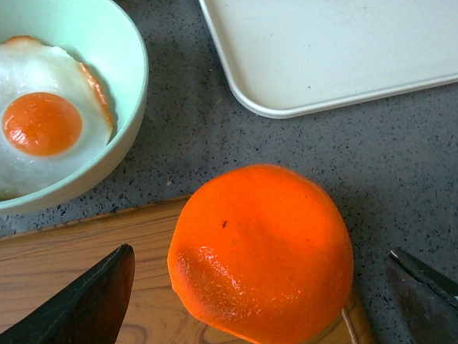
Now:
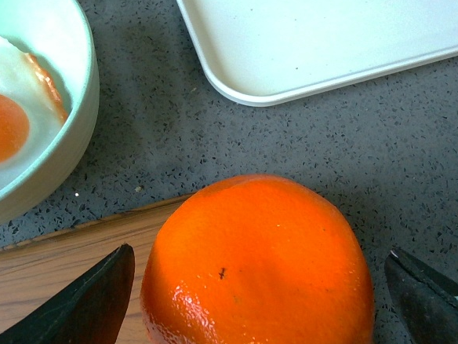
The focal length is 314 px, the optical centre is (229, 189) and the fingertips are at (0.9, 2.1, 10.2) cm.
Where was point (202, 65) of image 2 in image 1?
[228, 80]
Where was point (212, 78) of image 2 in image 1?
[236, 91]
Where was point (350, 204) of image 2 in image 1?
[352, 206]
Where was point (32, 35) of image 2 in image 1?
[88, 48]
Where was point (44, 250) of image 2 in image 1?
[91, 229]
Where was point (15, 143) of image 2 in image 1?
[71, 138]
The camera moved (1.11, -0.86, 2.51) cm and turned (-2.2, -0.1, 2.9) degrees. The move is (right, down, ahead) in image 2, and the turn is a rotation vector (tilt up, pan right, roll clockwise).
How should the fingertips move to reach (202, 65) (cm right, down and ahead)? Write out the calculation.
Same point in image 1: (228, 80)
Lens distortion: small
Corrected for the turn = (228, 80) rotated by (2.2, 0.1, -2.9) degrees = (223, 66)
Shift in x = 223 − 202 = 21 px
Pixels from centre = 223 − 229 = -6 px
Depth = (focal length × move right − pixels from centre × move ahead) ÷ shift = (314 × 1.11 − (-6) × 2.51) ÷ 21 = (348.54 − (-15.06)) ÷ 21 = 363.6 ÷ 21 = 17.3 cm
Right of the camera = (x − centre x) × depth ÷ focal length = (202 − 229) × 17.3 ÷ 314 = -1.5 cm
Down from the camera = (y − centre y) × depth ÷ focal length = (65 − 189) × 17.3 ÷ 314 = -6.8 cm
Offset = (right, down, depth) − fingertips = (-1.5, -6.8, 17.3) − (0.9, 2.1, 10.2) = (-2.4, -8.9, 7.1) cm
If I closed now, would that point be between the fingertips? no
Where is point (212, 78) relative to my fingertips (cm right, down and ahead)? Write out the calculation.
Same point in image 1: (236, 91)
Lens distortion: small
Corrected for the turn = (236, 91) rotated by (2.2, 0.1, -2.9) degrees = (231, 77)
Shift in x = 231 − 212 = 19 px
Pixels from centre = 231 − 229 = 2 px
Depth = (focal length × move right − pixels from centre × move ahead) ÷ shift = (314 × 1.11 − 2 × 2.51) ÷ 19 = (348.54 − 5.02) ÷ 19 = 343.52 ÷ 19 = 18.1 cm
Right of the camera = (x − centre x) × depth ÷ focal length = (212 − 229) × 18.1 ÷ 314 = -1.0 cm
Down from the camera = (y − centre y) × depth ÷ focal length = (78 − 189) × 18.1 ÷ 314 = -6.4 cm
Offset = (right, down, depth) − fingertips = (-1.0, -6.4, 18.1) − (0.9, 2.1, 10.2) = (-1.9, -8.5, 7.9) cm
If I closed now, would that point be between the fingertips? no
